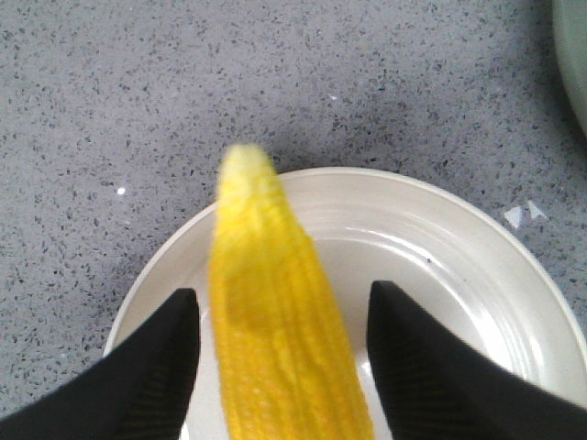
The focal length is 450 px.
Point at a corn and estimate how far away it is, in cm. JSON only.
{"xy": [290, 387], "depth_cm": 12.5}
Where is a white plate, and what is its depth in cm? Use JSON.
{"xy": [380, 225], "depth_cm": 20.5}
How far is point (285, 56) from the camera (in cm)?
23.1
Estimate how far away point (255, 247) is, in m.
0.133
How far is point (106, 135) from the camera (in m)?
0.231
